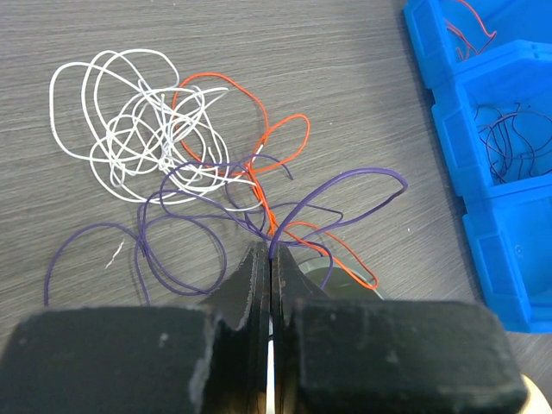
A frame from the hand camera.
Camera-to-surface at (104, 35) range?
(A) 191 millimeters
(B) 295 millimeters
B
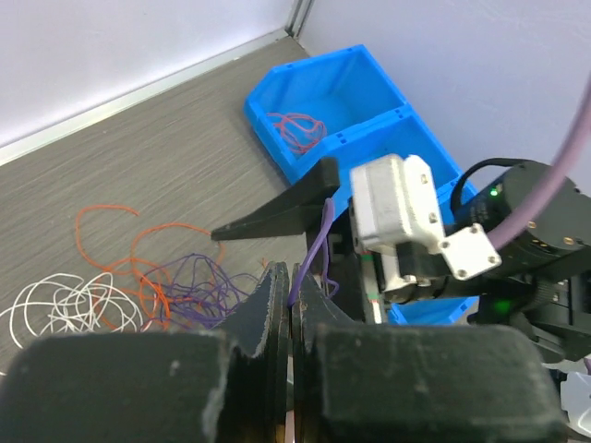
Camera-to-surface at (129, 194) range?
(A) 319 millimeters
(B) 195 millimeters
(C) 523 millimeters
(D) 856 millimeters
C
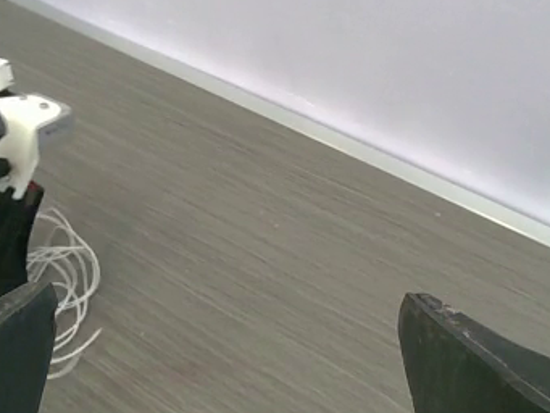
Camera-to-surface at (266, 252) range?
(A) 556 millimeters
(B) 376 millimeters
A
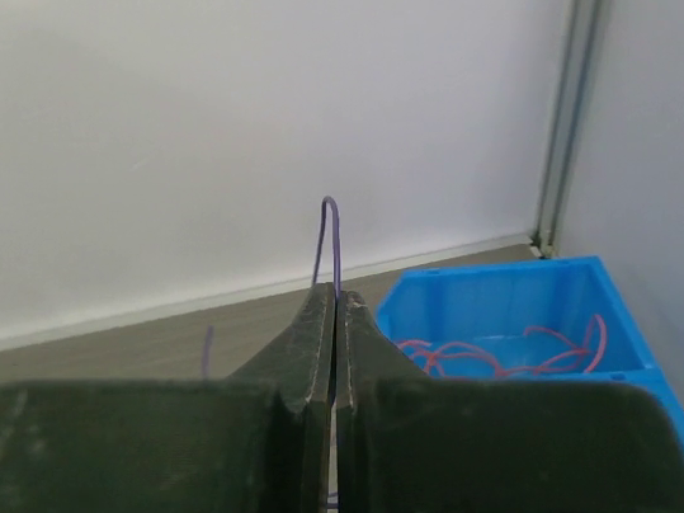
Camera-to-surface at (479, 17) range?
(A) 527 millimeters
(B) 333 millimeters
A
